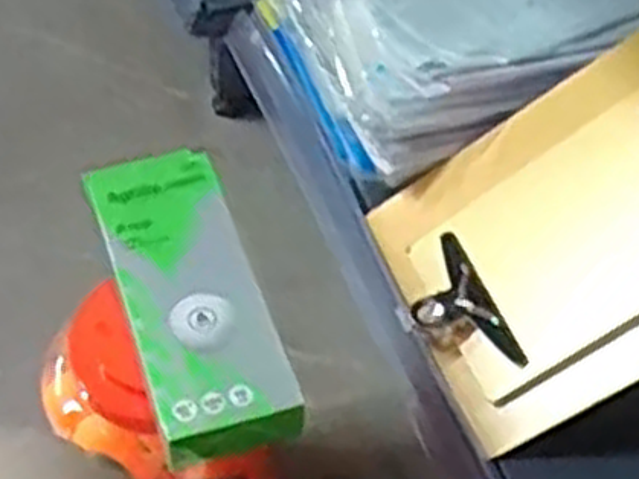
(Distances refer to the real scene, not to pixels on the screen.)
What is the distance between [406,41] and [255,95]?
210 millimetres

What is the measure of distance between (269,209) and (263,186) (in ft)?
0.113

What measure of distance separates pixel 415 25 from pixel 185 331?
1.249ft

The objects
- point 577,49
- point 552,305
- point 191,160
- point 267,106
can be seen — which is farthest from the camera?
point 267,106

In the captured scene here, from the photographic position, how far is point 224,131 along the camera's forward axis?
3.561 feet

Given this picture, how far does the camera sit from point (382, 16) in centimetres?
92.5

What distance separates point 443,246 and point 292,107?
236 millimetres

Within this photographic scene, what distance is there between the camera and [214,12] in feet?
3.501

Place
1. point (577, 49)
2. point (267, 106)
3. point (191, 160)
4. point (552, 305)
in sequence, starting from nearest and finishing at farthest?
point (191, 160) < point (552, 305) < point (577, 49) < point (267, 106)

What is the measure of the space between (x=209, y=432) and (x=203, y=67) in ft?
1.812

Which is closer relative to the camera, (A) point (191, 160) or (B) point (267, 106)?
(A) point (191, 160)

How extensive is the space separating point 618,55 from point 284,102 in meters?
0.310

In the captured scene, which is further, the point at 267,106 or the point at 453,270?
the point at 267,106

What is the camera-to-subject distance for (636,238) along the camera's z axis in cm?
77.4

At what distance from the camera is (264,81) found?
1.049m

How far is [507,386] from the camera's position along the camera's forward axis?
2.548ft

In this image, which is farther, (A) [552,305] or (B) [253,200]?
(B) [253,200]

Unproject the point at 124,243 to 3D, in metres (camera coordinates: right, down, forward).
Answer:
(-0.121, 0.002, 0.678)

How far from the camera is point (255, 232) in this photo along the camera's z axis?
37.89 inches

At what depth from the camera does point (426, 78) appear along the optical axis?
2.862 feet

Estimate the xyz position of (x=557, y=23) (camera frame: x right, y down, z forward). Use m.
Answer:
(0.195, -0.179, 0.959)

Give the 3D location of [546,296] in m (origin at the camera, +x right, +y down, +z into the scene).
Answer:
(0.157, 0.041, 0.791)

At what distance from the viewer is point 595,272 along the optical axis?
779 millimetres
